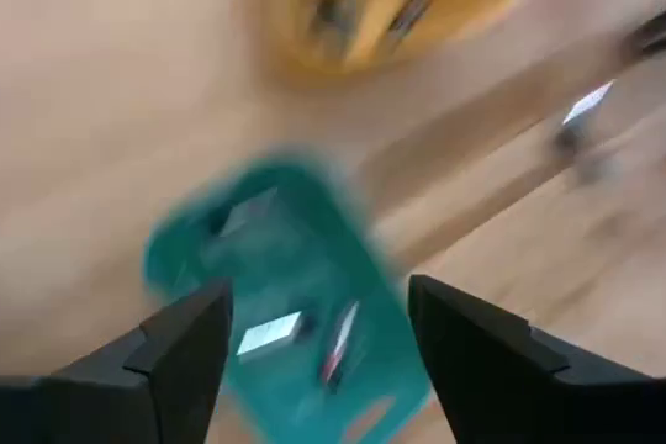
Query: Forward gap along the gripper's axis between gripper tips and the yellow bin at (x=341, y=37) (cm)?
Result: The yellow bin at (x=341, y=37) is 19.7 cm ahead.
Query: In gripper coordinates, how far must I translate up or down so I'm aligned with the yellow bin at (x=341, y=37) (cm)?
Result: The gripper should go 8.3 cm up.
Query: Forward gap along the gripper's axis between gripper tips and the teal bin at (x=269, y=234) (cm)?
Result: The teal bin at (x=269, y=234) is 14.1 cm ahead.
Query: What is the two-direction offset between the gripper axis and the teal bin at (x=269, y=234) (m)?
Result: It's 0.024 m left and 0.037 m down in the gripper's frame.
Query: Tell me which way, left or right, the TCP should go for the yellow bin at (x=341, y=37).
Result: Right.
